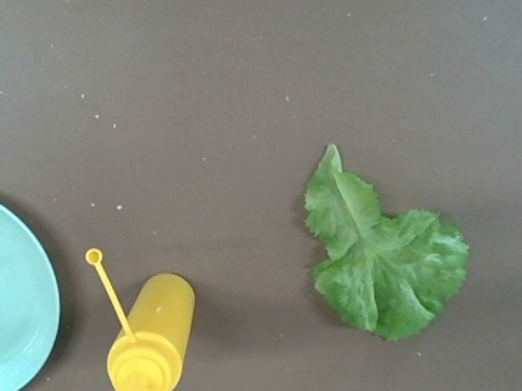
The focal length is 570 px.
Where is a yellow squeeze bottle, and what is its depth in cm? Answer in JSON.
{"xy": [148, 353], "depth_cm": 34.7}
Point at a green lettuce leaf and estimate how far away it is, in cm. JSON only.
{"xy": [390, 273], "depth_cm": 46.7}
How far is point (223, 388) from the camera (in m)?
0.510
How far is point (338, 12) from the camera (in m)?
0.440
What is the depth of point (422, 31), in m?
0.439
